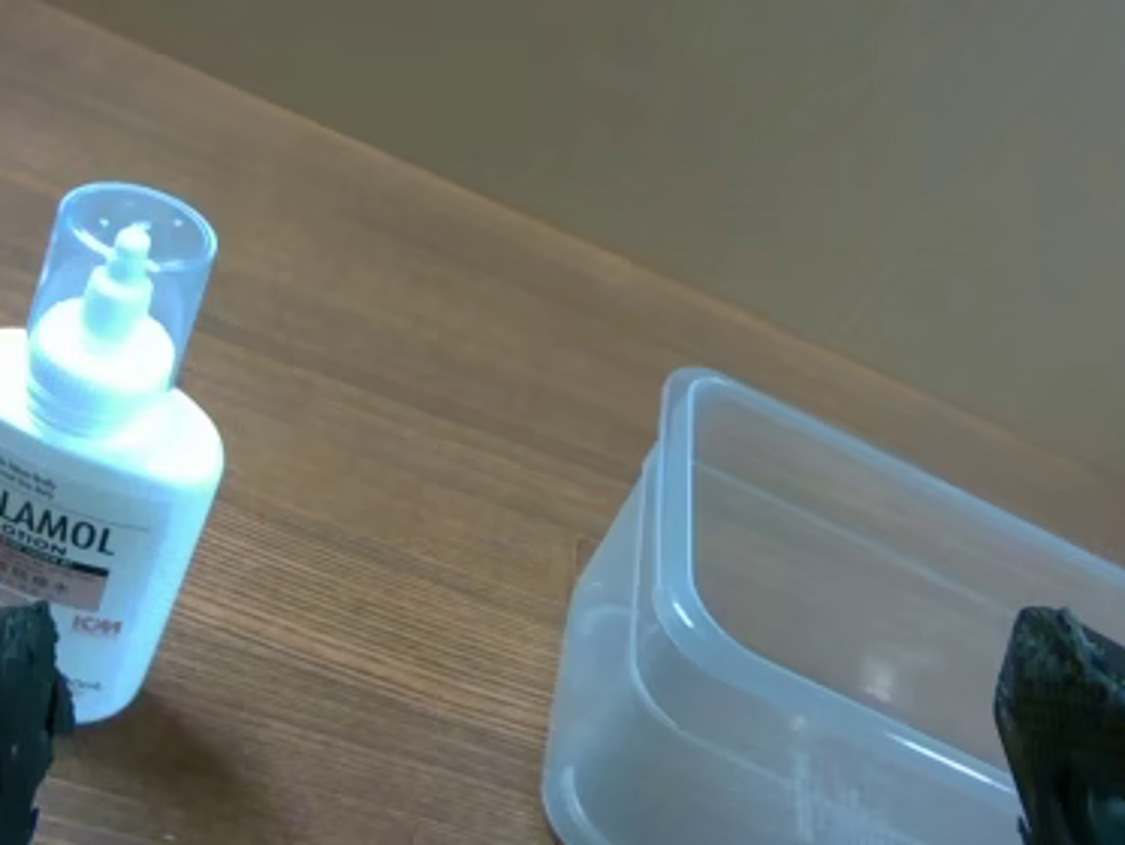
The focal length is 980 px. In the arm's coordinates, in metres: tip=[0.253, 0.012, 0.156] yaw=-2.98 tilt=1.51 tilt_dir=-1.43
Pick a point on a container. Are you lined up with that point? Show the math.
Container: at (806, 589)
Where the gripper would land if lowered straight down: below the image
Error right in the image ≈ 0.175 m
Error up in the image ≈ 0.201 m
Image right, in the arm's axes = (cos(yaw), sin(yaw)) = (cos(-2.98), sin(-2.98)) = (-0.987, -0.161)
Image up, in the arm's axes = (-sin(yaw), cos(yaw)) = (0.161, -0.987)
Move = error right × image right + error up × image up = 0.175 × (-0.987, -0.161) + 0.201 × (0.161, -0.987) = (-0.140, -0.227) m
Target = tip + move = (0.253, 0.012) + (-0.140, -0.227) = (0.113, -0.215) m
Length of the move = √((-0.140)² + (-0.227)²) = 0.267 m
Lined up (within 0.02 m)? 0.267 ≥ 0.02, so no
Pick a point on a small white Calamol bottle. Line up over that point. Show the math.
Small white Calamol bottle: at (73, 454)
Where the gripper would land if lowered straight down: below the image
Error right in the image ≈ -0.064 m
Error up in the image ≈ 0.087 m
Image right, in the arm's axes = (cos(yaw), sin(yaw)) = (cos(-2.98), sin(-2.98)) = (-0.987, -0.161)
Image up, in the arm's axes = (-sin(yaw), cos(yaw)) = (0.161, -0.987)
Move = error right × image right + error up × image up = -0.064 × (-0.987, -0.161) + 0.087 × (0.161, -0.987) = (0.077, -0.076) m
Target = tip + move = (0.253, 0.012) + (0.077, -0.076) = (0.330, -0.064) m
Length of the move = √(0.077² + (-0.076)²) = 0.108 m
Lined up before moving (within 0.02 m)? 0.108 ≥ 0.02, so no
